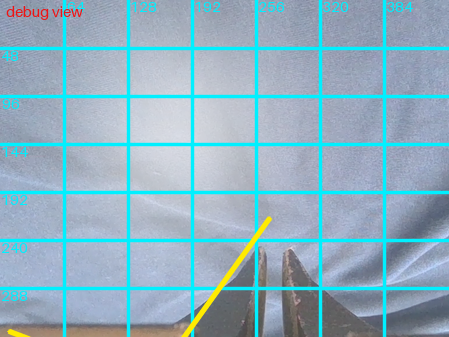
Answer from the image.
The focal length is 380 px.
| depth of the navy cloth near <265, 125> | 14 cm |
